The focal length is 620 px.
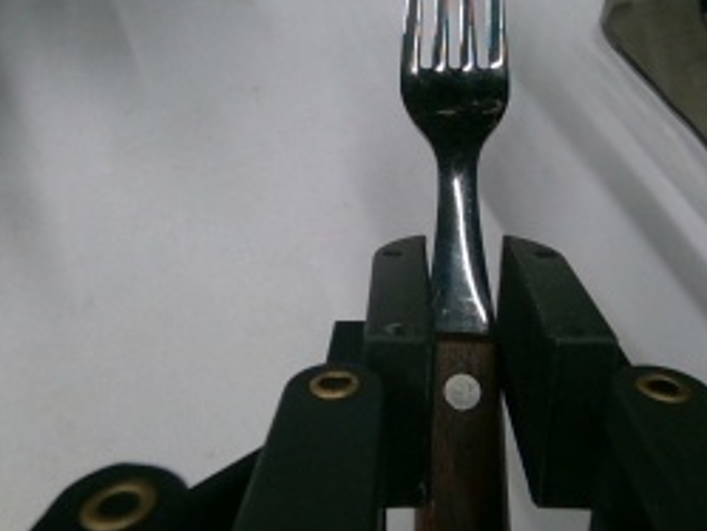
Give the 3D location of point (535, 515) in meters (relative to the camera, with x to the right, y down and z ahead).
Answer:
(0.036, 0.049, 0.121)

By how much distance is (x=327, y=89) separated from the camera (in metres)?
0.182

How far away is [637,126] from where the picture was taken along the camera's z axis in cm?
16.0

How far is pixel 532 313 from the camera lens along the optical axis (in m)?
0.077

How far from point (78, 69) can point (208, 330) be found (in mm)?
105

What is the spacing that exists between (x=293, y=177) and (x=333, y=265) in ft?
0.098

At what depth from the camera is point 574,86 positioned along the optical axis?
168 mm

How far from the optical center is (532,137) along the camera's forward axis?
0.163 meters

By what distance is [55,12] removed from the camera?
214 millimetres

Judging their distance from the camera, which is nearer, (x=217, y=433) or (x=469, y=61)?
(x=469, y=61)

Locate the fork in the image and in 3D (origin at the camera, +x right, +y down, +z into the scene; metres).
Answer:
[452, 100], at (0.019, -0.031, 0.113)

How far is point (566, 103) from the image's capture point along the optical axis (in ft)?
0.545

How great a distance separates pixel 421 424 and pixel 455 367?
0.040 ft

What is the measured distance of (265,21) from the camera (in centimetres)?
19.7

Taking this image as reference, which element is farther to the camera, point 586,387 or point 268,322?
point 268,322

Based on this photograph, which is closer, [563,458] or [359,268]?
[563,458]

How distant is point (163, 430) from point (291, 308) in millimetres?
40

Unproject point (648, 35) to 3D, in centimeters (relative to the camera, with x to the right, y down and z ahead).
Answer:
(7.7, -6.0, 15.2)
